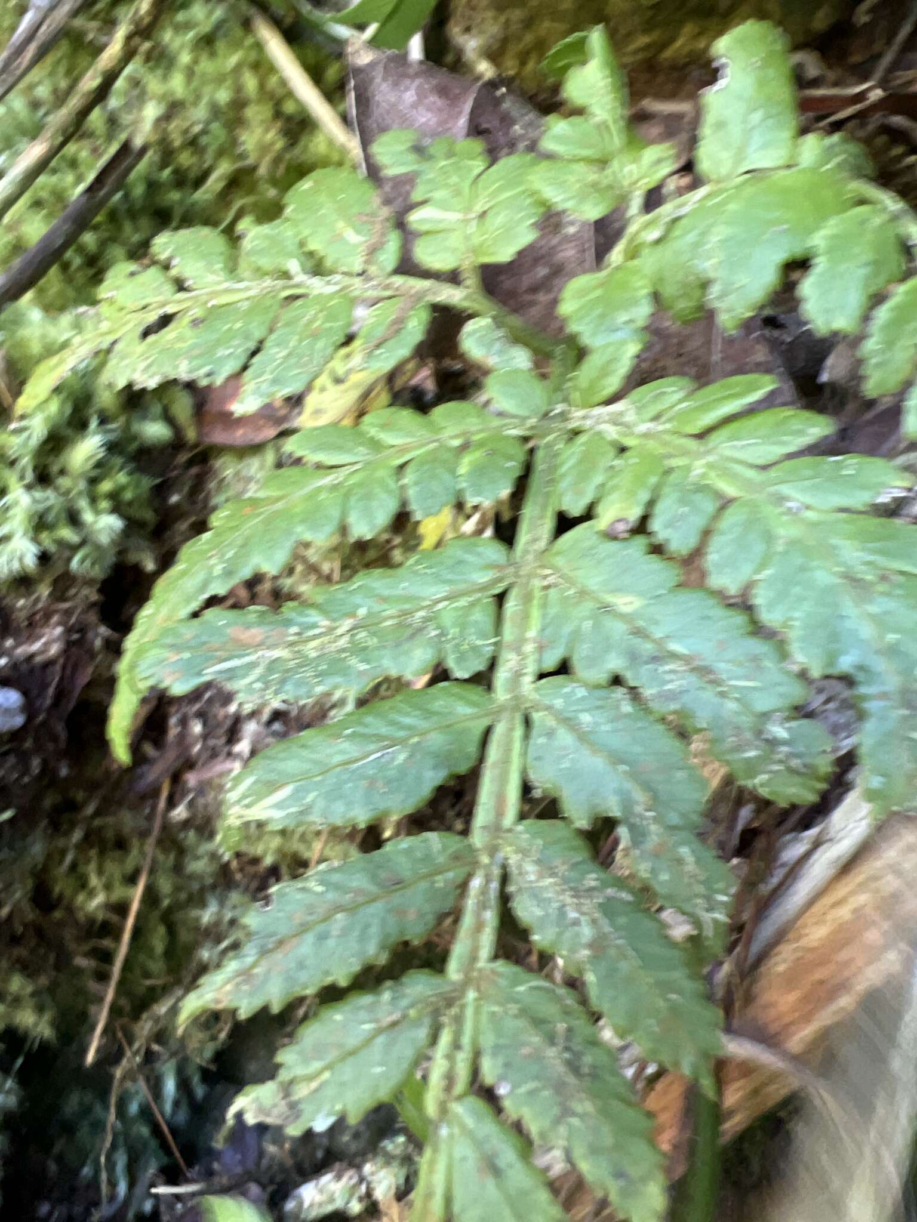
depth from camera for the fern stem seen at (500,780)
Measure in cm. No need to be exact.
17 centimetres
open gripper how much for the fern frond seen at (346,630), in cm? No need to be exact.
2 centimetres
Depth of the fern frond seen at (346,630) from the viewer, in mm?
188 millimetres
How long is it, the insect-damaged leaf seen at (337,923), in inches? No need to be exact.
2 inches
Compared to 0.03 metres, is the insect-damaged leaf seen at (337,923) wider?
Nope
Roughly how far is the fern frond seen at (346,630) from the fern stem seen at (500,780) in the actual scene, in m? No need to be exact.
0.04 metres
